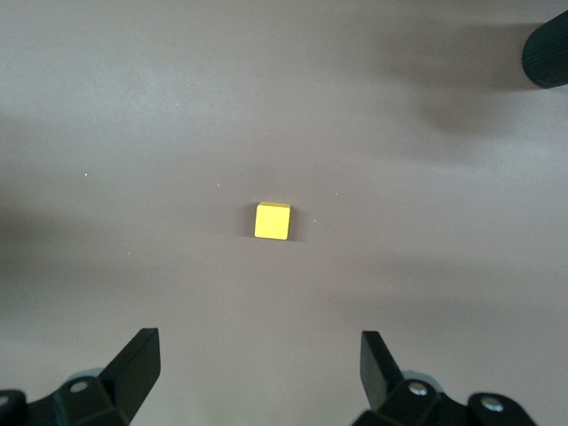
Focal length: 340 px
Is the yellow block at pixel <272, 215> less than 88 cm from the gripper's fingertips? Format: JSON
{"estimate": true}
